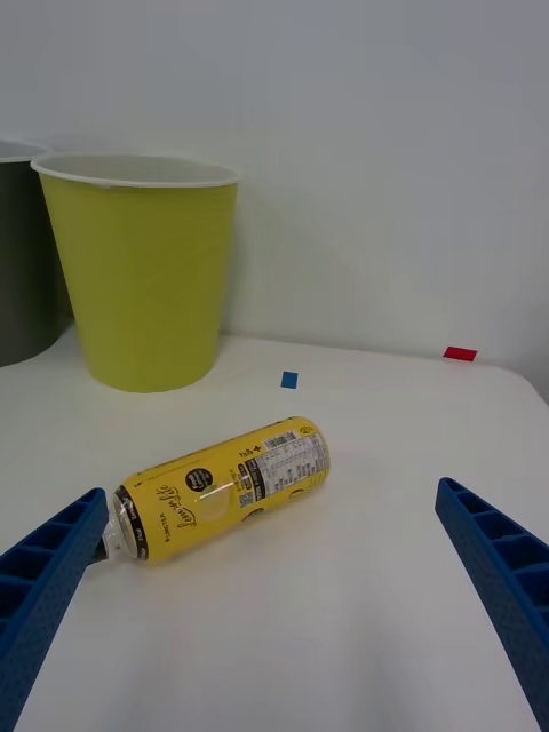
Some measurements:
Pixel (359, 41) is how far from the camera in mm?

468

Tell me the distance from the viewpoint to pixel (345, 294). In mm, please.

614

Locate the green bin and estimate the distance from the camera (mm).

(142, 273), 425mm

